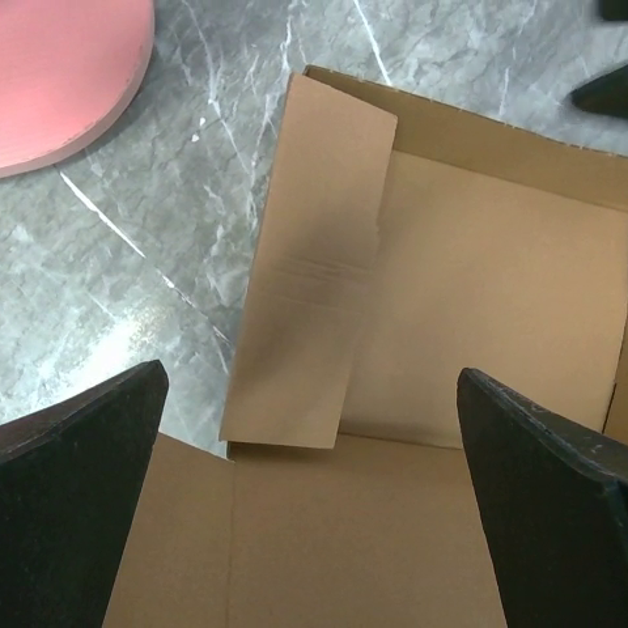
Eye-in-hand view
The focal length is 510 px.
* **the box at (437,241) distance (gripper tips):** 20.2cm.
